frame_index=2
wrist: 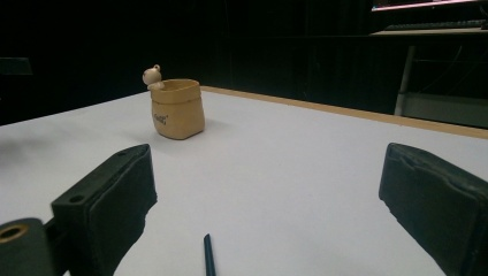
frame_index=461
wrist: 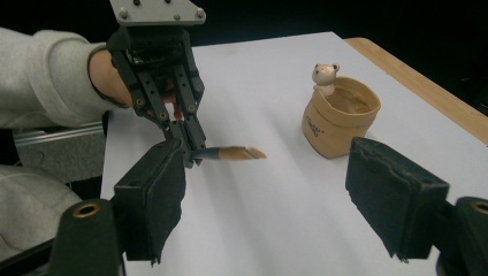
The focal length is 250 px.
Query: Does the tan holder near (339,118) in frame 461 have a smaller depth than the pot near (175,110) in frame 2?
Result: Yep
